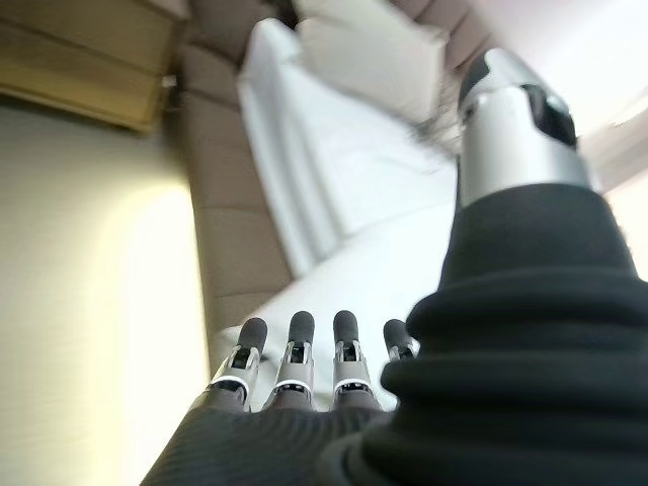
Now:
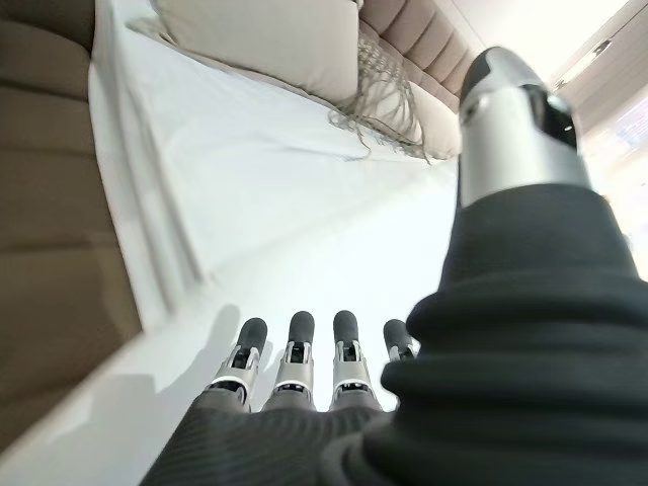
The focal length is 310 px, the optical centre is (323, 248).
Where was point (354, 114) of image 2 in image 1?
[426, 136]
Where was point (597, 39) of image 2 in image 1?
out of view
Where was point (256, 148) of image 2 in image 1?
[367, 156]
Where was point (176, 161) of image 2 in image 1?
[326, 159]
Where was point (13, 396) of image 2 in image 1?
[232, 289]
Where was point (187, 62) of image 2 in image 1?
[320, 88]
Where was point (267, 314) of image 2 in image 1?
[402, 256]
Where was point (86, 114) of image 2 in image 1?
[240, 120]
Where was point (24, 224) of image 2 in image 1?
[222, 189]
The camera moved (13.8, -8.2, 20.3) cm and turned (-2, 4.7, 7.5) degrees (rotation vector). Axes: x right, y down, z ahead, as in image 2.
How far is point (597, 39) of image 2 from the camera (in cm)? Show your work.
In image 1: out of view, so can't triangulate
Depth by eye ≈ 184.5 cm
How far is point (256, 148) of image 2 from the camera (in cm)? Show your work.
In image 1: (367, 156)
Lens distortion: small
Without the rotation = (367, 156) rotated by (2, -4.7, -7.5) degrees = (329, 141)
Parallax in x = 329 - 256 = 73 px
Pixels from centre = 329 - 323 = 6 px
Depth = (focal length × move right - pixels from centre × move ahead) / parallax = (310 × 13.8 - 6 × 20.3) / 73 = (4278 - 121.8) / 73 = 4156.2 / 73 = 56.9 cm
